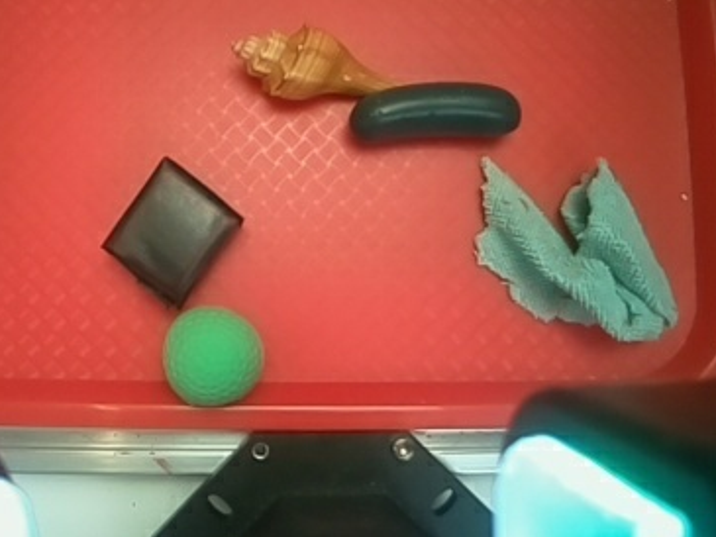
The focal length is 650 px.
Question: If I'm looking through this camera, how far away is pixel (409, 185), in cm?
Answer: I'd estimate 29.9 cm.

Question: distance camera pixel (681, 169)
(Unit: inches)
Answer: About 12.7 in.

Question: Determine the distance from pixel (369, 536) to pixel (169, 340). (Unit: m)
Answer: The distance is about 0.106 m.

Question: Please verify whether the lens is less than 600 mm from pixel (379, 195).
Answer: yes

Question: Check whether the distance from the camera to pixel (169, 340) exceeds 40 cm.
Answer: no

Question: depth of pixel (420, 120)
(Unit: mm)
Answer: Pixel (420, 120) sits about 281 mm away.

